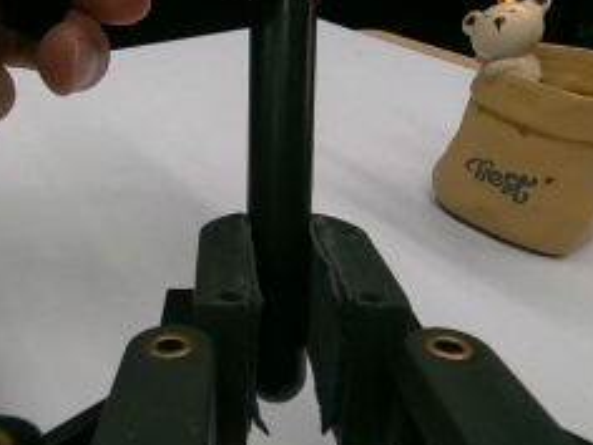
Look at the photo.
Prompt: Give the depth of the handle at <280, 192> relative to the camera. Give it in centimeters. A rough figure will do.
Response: 9 cm

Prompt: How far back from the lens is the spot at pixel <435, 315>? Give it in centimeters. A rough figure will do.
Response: 22 cm

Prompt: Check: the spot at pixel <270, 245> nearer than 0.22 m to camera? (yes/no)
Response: yes

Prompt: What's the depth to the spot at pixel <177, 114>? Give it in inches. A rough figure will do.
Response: 15 in

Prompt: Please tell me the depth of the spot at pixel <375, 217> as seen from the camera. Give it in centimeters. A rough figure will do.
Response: 29 cm

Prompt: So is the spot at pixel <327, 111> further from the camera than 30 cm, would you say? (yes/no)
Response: yes

